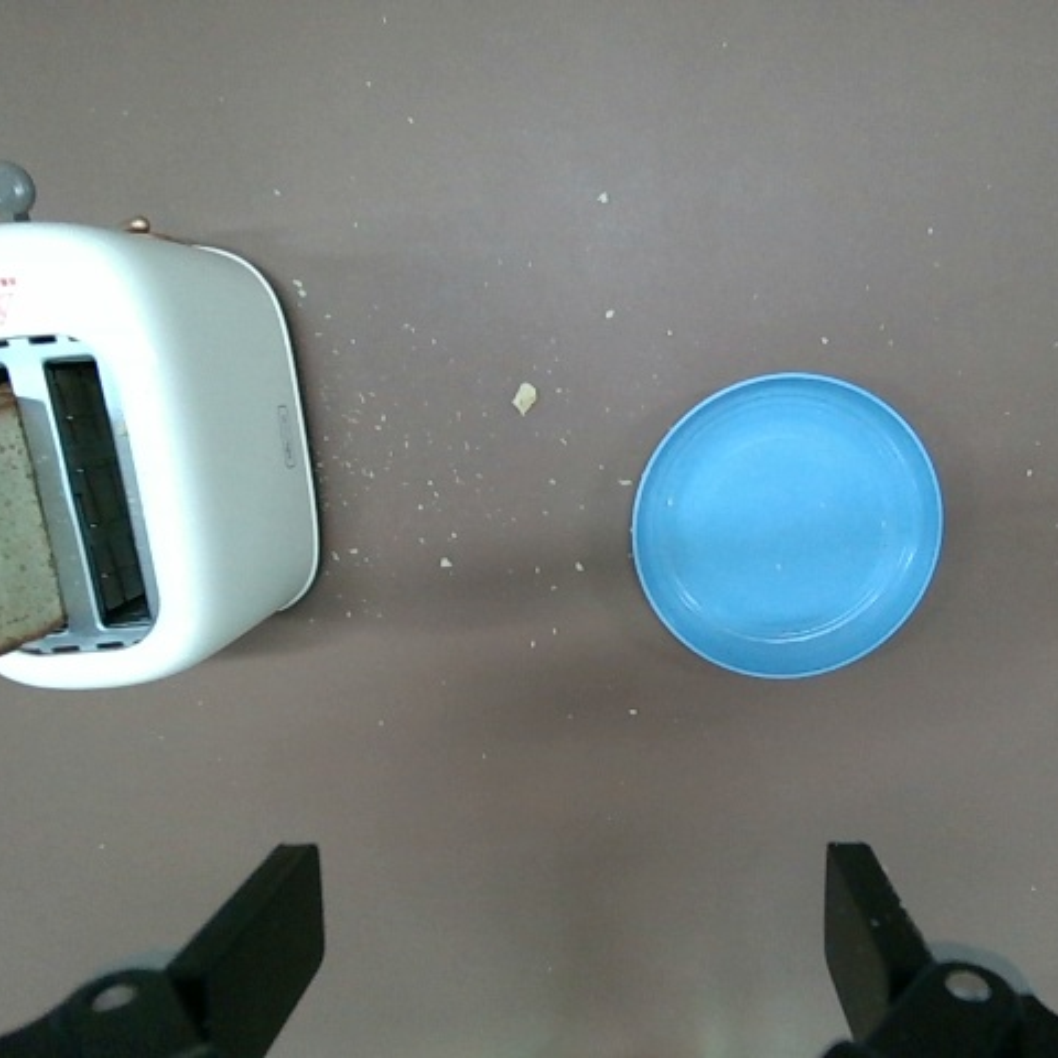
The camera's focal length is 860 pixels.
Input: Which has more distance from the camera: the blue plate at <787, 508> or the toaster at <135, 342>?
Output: the blue plate
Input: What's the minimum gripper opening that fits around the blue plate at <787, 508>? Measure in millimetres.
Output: 199mm
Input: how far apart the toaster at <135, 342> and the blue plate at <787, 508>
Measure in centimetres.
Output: 38cm
